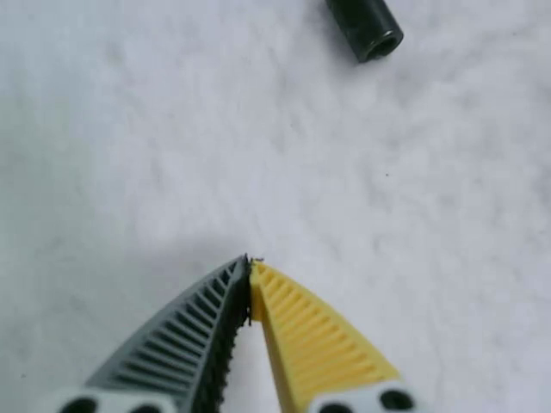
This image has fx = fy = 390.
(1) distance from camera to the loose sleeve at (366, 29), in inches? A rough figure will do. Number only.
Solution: 5
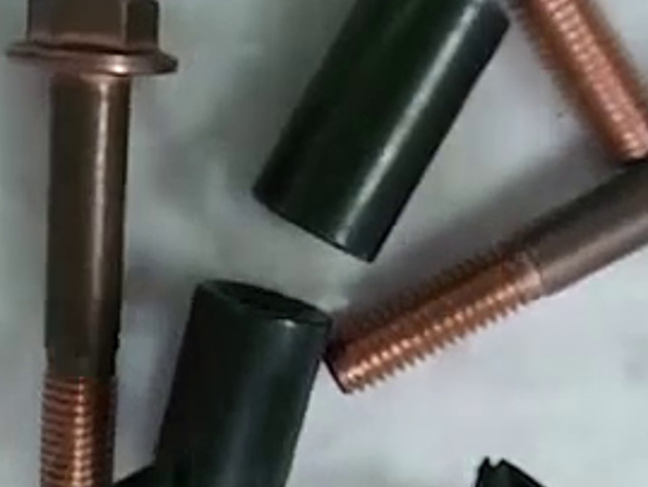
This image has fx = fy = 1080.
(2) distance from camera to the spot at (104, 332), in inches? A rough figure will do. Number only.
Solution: 5
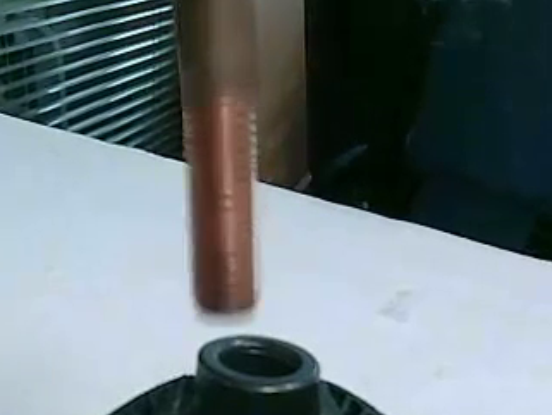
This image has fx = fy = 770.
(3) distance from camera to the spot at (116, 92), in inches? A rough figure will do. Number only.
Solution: 44
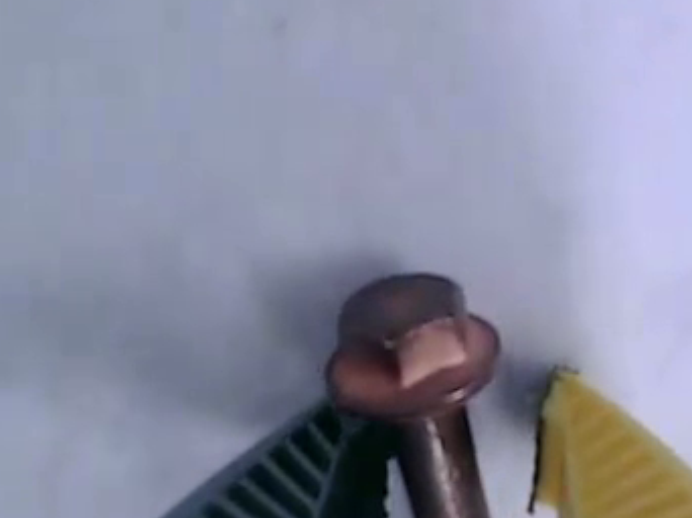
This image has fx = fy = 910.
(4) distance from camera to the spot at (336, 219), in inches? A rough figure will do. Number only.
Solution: 4
